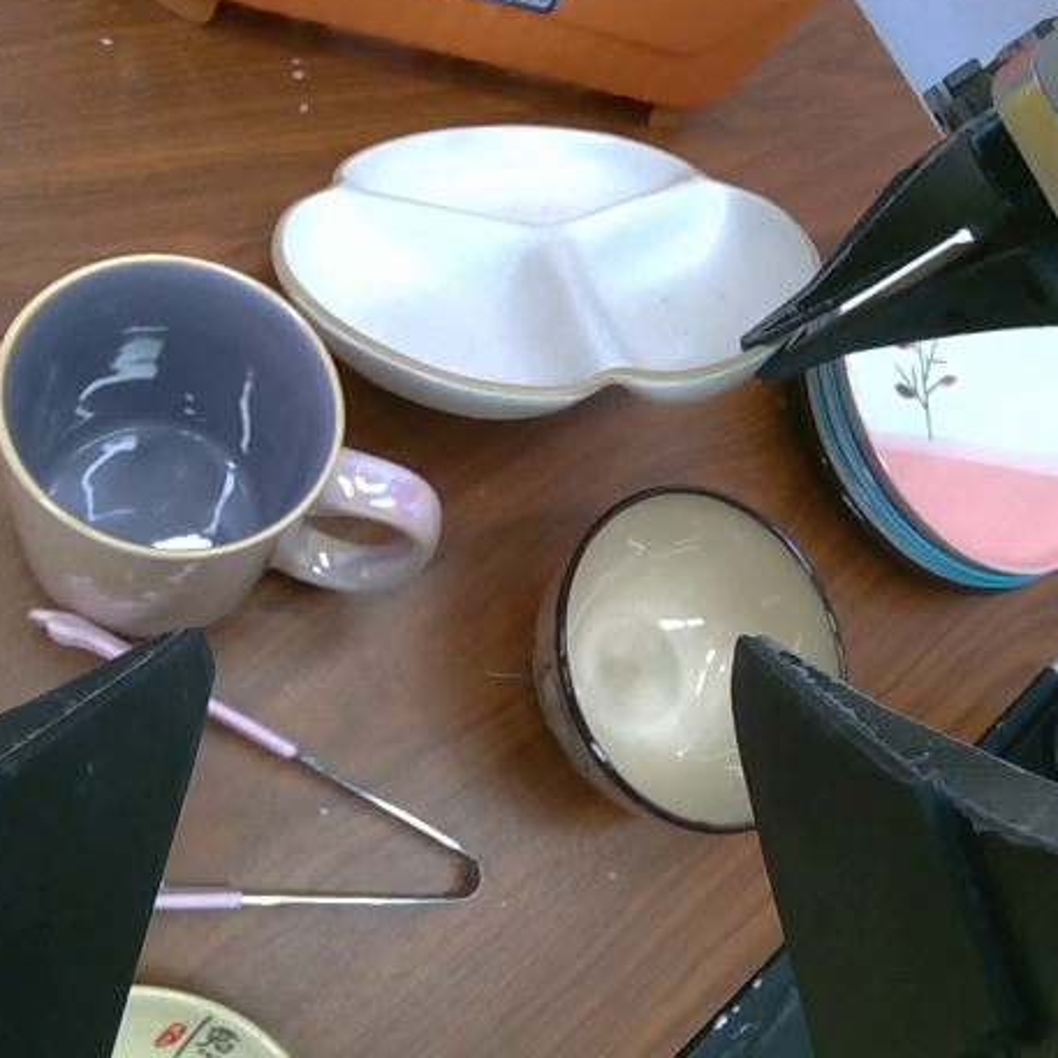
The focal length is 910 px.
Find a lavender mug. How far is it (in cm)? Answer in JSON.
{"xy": [167, 434], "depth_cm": 32.0}
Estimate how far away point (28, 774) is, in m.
0.09
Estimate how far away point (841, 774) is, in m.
0.10
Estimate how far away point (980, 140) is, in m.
0.21
